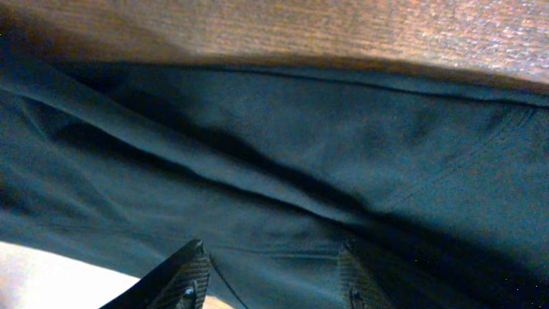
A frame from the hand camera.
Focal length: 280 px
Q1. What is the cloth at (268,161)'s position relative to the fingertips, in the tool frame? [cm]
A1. Left: 0.2 cm, up: 1.1 cm, forward: 5.1 cm.

